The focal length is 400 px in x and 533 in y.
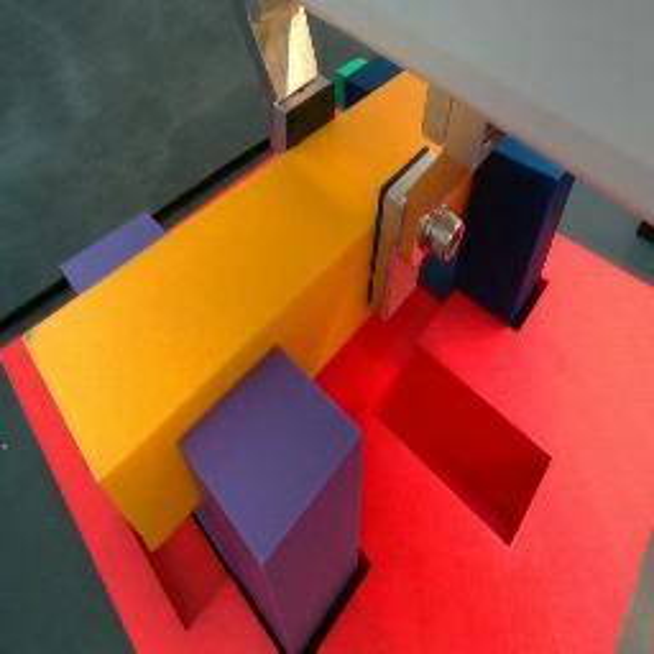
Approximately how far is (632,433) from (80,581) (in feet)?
0.776

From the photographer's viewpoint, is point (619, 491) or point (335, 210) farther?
point (619, 491)

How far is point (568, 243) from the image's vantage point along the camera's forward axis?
0.206 meters

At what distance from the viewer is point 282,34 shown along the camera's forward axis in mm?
122

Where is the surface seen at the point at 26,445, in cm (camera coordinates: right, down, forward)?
(-16.1, 4.8, 21.8)

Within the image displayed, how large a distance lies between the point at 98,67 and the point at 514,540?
341 millimetres

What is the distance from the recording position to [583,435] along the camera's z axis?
0.493ft

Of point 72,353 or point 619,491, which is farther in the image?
point 619,491

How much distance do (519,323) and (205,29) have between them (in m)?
0.303

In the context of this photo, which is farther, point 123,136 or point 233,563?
point 123,136

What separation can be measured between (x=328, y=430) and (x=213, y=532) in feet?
0.234

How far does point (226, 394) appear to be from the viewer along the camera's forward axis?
9.4cm

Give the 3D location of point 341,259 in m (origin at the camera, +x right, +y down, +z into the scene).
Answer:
(0.006, -0.014, 0.110)

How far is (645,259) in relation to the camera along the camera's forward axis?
0.905ft

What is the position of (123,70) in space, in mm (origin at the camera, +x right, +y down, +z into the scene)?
(-148, -148, 300)

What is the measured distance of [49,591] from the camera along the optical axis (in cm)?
17.9

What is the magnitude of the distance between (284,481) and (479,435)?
11.6 centimetres

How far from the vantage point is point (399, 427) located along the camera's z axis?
202 millimetres

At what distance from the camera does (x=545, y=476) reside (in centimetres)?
14.2

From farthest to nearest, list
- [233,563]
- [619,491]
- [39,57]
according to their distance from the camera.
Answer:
[39,57] → [619,491] → [233,563]

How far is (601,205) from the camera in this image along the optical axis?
12.16 inches

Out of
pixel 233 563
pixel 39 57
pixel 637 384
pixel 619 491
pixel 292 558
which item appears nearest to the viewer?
pixel 292 558

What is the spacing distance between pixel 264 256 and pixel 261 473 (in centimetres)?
4.4
